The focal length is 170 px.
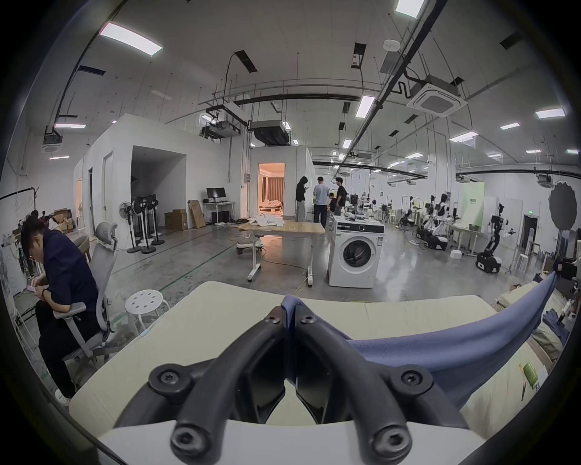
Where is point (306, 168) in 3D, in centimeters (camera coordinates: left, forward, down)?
(-60.1, 652.2, -255.7)

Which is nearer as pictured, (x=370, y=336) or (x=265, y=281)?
(x=370, y=336)

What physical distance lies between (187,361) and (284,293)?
5.058 feet

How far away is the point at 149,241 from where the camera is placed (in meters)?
3.28

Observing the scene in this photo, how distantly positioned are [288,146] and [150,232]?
5.89m

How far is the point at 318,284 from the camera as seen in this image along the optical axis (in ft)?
7.04

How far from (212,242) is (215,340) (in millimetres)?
3532

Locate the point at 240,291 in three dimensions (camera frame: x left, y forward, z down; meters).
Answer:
(0.293, 0.932, 0.341)

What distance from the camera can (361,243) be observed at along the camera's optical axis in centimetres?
199.0

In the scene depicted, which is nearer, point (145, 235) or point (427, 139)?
point (145, 235)

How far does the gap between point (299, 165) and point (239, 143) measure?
2550 mm

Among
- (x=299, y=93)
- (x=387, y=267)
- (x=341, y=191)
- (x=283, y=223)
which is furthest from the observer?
(x=341, y=191)

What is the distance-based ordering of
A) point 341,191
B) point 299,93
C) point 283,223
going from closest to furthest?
point 283,223 < point 299,93 < point 341,191

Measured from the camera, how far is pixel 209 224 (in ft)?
18.36

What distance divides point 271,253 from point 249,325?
8.472 ft

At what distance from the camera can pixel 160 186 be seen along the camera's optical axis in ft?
15.25

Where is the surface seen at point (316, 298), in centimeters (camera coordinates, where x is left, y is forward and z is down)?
(-28.6, 182.9, 73.7)

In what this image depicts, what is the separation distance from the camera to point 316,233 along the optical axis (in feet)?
6.10

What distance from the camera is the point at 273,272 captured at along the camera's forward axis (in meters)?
2.45

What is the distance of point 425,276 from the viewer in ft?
7.44

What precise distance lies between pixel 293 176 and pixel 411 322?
6.56m

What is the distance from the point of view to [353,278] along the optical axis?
2.01m
